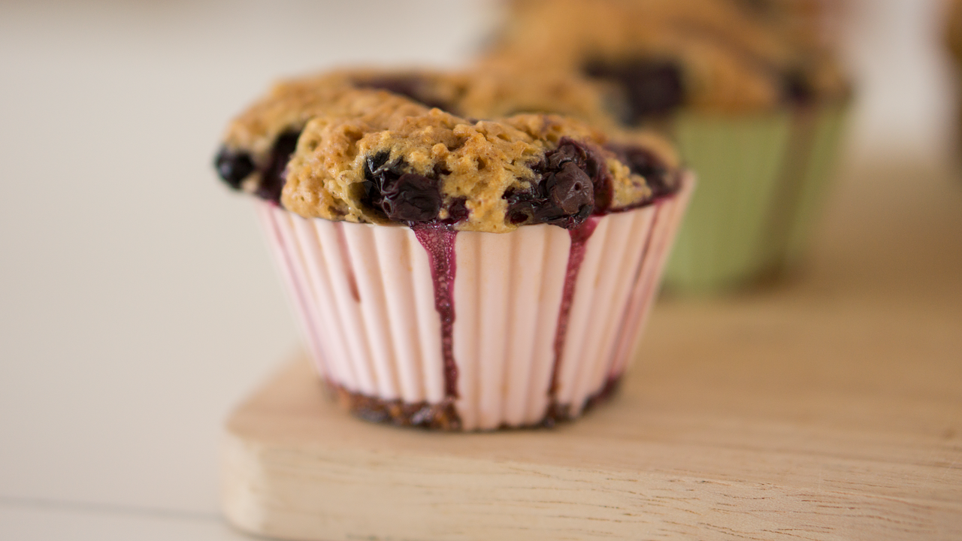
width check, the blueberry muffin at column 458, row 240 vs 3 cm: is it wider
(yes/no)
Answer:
yes
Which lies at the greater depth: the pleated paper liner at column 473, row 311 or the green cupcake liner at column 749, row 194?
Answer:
The green cupcake liner is the farther one.
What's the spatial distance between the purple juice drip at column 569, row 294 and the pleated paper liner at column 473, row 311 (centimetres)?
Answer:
Estimated: 1.5 cm.
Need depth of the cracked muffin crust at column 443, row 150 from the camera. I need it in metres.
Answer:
It's roughly 0.172 m from the lens.
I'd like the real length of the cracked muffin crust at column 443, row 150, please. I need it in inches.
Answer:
My estimate is 2.6 in.
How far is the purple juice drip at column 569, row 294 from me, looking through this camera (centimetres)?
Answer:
18.9 cm, roughly.
